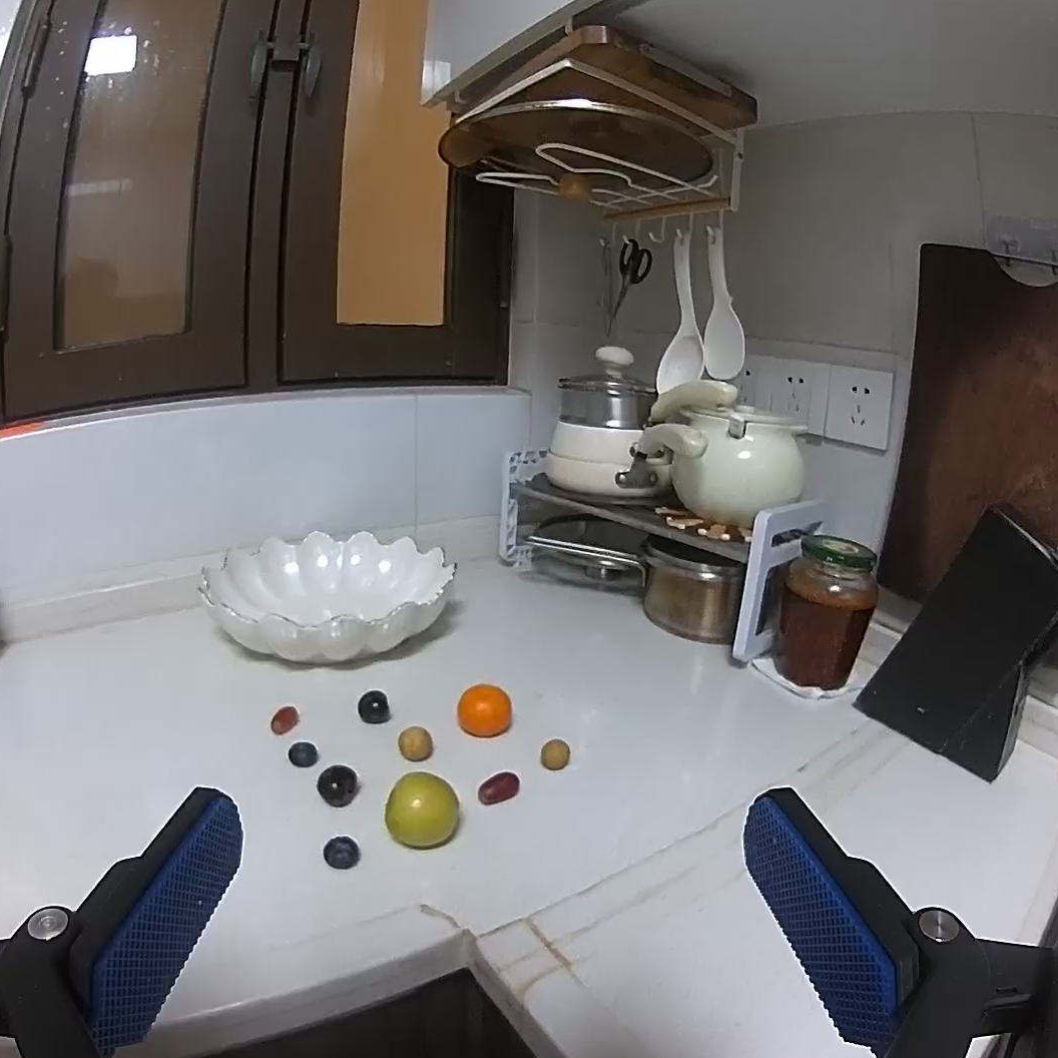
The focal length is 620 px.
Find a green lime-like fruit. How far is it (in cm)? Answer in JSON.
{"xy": [420, 812], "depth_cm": 35.9}
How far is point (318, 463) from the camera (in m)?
0.758
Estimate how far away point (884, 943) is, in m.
0.062
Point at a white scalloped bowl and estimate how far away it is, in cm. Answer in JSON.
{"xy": [320, 599], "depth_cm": 73.4}
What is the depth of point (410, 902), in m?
0.330
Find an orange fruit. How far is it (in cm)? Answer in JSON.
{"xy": [486, 707], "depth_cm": 48.8}
